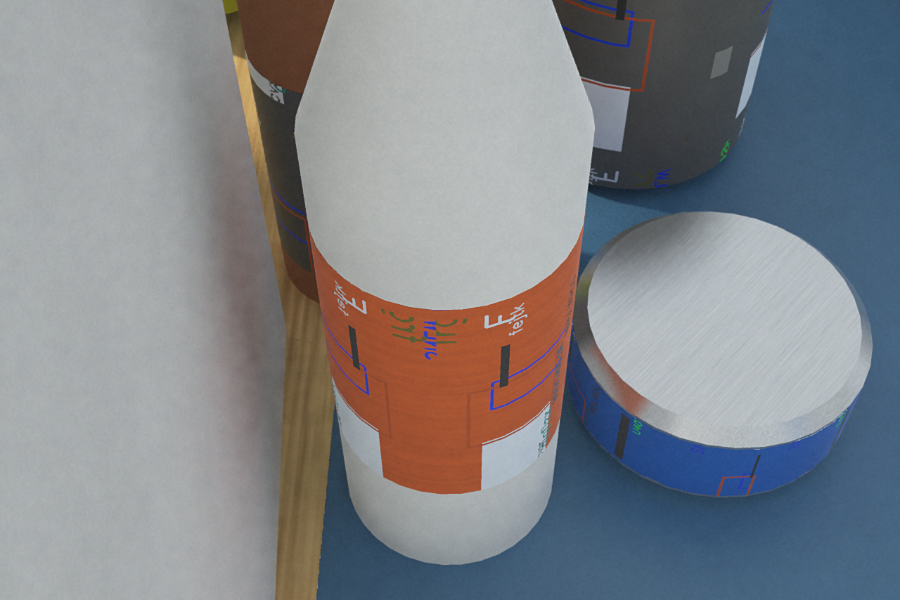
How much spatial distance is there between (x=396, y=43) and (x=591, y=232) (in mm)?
210

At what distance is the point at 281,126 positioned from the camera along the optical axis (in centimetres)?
32.4

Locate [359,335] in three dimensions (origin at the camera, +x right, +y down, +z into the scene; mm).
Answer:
(-19, 8, 253)

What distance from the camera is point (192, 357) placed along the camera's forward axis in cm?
22.0

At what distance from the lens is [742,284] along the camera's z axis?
342mm

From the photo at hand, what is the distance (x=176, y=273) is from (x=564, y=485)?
16.6 cm

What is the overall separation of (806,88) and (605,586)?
0.723 feet

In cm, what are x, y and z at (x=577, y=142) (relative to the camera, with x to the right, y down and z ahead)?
(2.4, -3.0, 22.5)

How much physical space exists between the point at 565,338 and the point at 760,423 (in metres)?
0.072

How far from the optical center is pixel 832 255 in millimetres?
394

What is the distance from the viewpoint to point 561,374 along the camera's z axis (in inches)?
11.20

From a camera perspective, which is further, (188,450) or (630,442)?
(630,442)

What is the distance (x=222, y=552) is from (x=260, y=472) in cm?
6.1

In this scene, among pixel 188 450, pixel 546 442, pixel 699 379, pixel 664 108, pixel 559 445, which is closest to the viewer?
pixel 188 450

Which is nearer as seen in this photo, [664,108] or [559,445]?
[559,445]

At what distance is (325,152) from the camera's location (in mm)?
221

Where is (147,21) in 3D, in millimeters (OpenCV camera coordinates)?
(-50, -46, 195)

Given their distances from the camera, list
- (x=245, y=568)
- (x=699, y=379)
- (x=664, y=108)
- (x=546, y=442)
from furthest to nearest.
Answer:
1. (x=664, y=108)
2. (x=699, y=379)
3. (x=546, y=442)
4. (x=245, y=568)

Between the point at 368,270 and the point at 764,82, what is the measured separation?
0.871ft

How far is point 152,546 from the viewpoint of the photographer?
0.182 metres

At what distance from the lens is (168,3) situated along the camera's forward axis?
0.213 meters

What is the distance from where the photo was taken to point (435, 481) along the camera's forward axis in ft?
0.952

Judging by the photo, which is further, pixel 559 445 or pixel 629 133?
pixel 629 133
